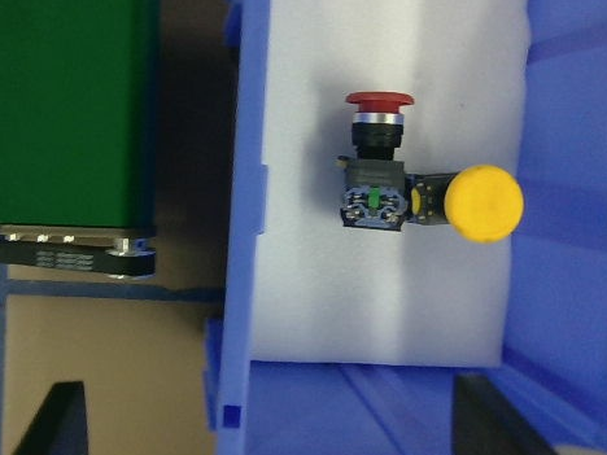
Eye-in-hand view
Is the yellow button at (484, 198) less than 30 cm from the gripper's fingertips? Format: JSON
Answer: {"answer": true}
